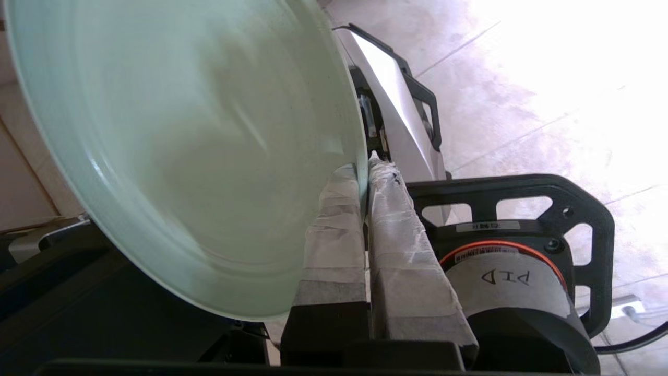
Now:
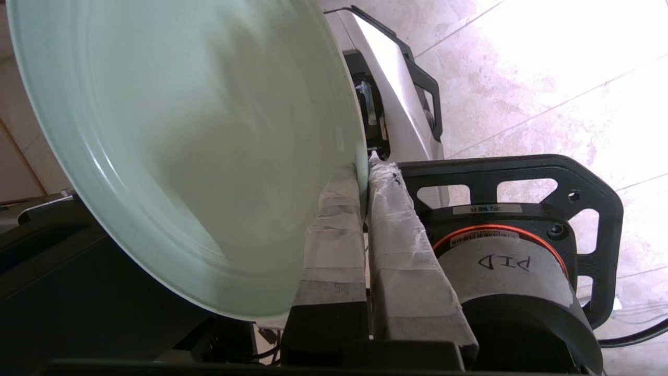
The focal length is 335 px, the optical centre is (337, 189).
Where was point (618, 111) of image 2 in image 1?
[634, 114]
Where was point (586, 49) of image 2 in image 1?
[601, 55]
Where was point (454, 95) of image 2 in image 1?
[469, 104]
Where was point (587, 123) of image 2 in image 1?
[603, 127]
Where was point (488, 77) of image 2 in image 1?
[503, 85]
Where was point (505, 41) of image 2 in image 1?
[520, 49]
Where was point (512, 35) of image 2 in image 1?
[526, 44]
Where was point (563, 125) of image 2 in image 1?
[579, 130]
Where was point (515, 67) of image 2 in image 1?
[530, 74]
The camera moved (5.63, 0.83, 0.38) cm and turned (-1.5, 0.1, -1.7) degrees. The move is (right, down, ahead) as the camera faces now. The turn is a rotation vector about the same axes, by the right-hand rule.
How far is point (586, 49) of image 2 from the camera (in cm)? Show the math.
Match in image 1: (601, 55)
Lens distortion: small
Corrected for the turn = (601, 55) rotated by (1.5, -0.1, 1.7) degrees = (607, 53)
Parallax in x = 607 - 586 = 21 px
Pixels from centre = 607 - 337 = 270 px
Depth = (focal length * move right - pixels from centre * move ahead) / parallax = (335 * 5.63 - 270 * 0.38) / 21 = (1886.05 - 102.6) / 21 = 1783.45 / 21 = 84.9 cm
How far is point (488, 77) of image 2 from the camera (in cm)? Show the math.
Match in image 1: (503, 85)
Lens distortion: small
Corrected for the turn = (503, 85) rotated by (1.5, -0.1, 1.7) degrees = (507, 80)
Parallax in x = 507 - 488 = 19 px
Pixels from centre = 507 - 337 = 170 px
Depth = (focal length * move right - pixels from centre * move ahead) / parallax = (335 * 5.63 - 170 * 0.38) / 19 = (1886.05 - 64.6) / 19 = 1821.45 / 19 = 95.9 cm
